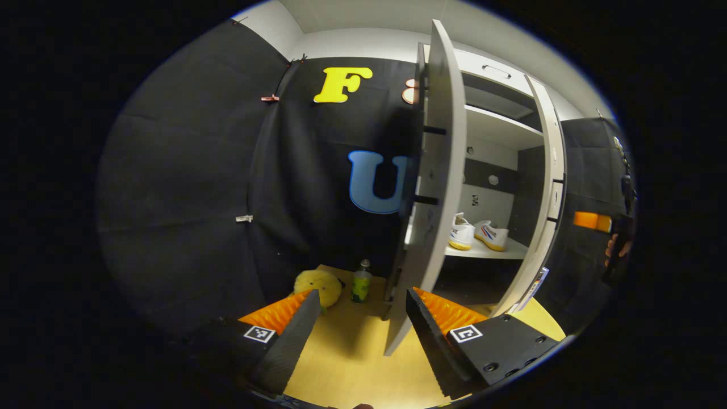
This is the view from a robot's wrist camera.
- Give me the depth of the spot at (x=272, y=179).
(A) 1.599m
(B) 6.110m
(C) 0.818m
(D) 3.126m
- C
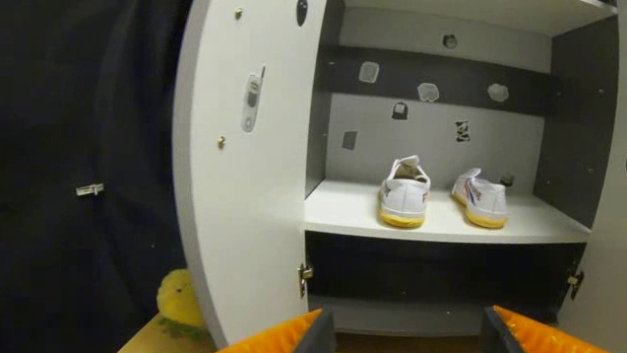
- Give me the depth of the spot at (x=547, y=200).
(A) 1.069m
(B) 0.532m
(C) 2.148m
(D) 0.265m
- B
